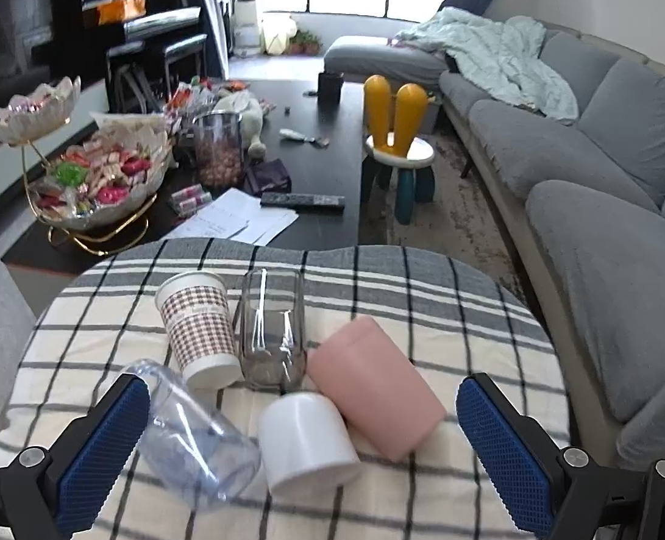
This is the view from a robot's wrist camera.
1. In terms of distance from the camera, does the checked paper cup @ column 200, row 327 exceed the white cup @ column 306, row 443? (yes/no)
yes
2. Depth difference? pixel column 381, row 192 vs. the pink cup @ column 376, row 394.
49.4 inches
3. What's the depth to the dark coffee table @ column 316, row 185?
30.0 inches
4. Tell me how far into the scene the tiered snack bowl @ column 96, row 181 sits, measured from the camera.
22.2 inches
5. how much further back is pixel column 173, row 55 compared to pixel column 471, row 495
73.2 inches
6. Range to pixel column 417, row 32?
89.9 inches
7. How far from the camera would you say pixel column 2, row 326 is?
34.0 inches
